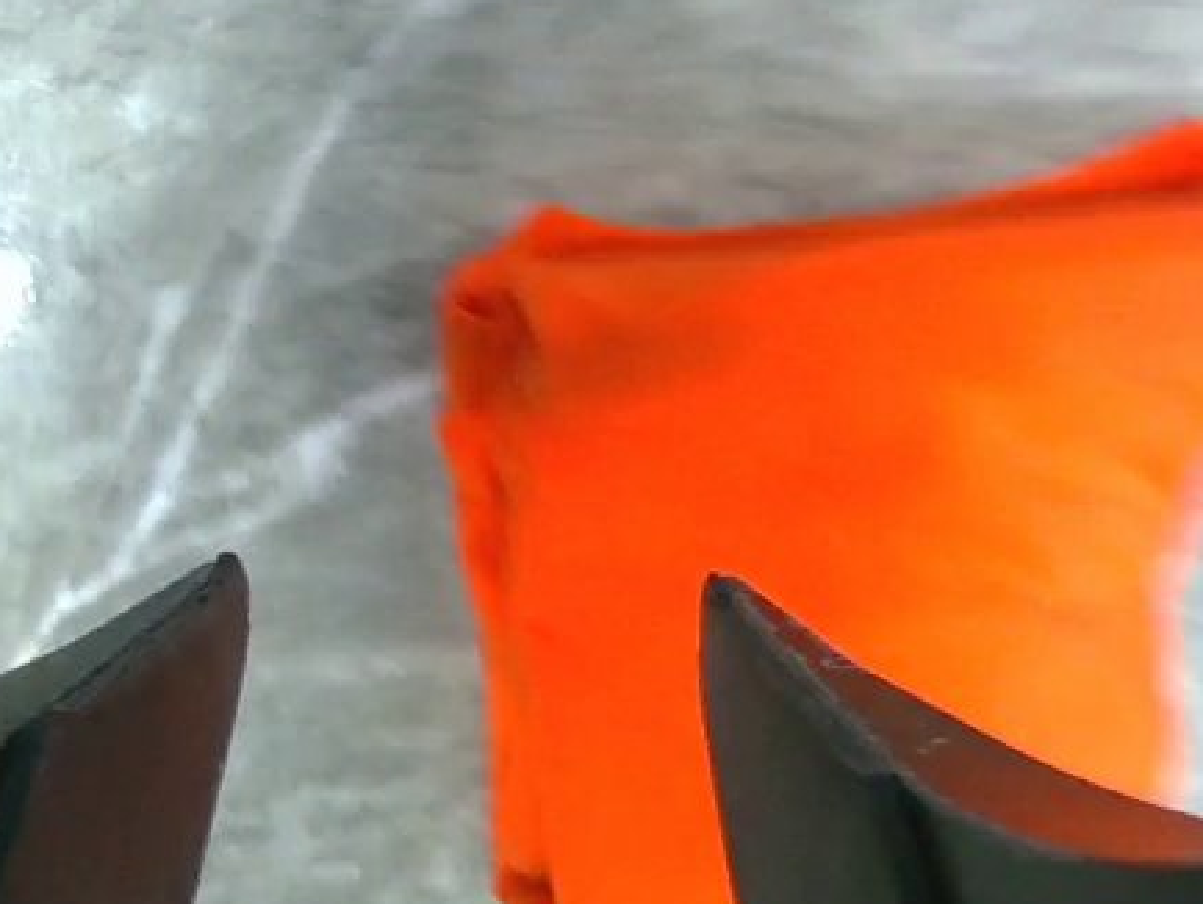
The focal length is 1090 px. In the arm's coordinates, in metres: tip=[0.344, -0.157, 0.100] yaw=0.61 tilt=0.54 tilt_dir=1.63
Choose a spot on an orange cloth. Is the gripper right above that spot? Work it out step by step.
Orange cloth: pixel (952, 428)
Spot straight below the gripper: (358, 368)
Offset right in the picture ≈ 0.129 m
Offset up in the picture ≈ -0.014 m
Picture right, in the arm's axes = (cos(yaw), sin(yaw)) = (cos(0.61), sin(0.61)) = (0.820, 0.573)
Picture up, in the arm's axes = (-sin(yaw), cos(yaw)) = (-0.573, 0.820)
Move = offset right · picture right + offset up · picture up = 0.129 · (0.820, 0.573) + (-0.014) · (-0.573, 0.820) = (0.114, 0.062) m
Goal = tip + move = (0.344, -0.157) + (0.114, 0.062) = (0.458, -0.095) m
Distance to move = √(0.114² + 0.062²) = 0.130 m
Lined up (within 0.02 m)? 0.130 ≥ 0.02, so no
